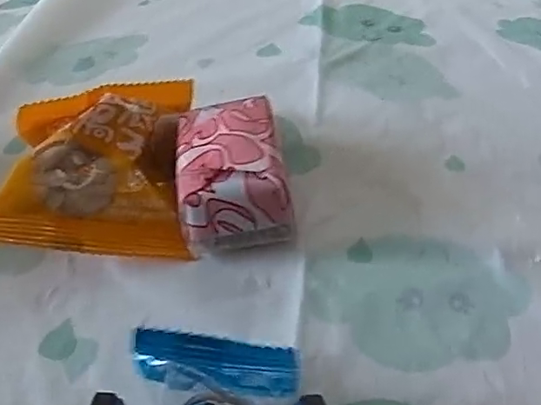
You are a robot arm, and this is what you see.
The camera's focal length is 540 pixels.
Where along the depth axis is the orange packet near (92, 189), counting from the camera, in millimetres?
162 mm
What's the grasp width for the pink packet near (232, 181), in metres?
0.031 m
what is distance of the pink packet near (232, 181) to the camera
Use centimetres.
15.0 cm
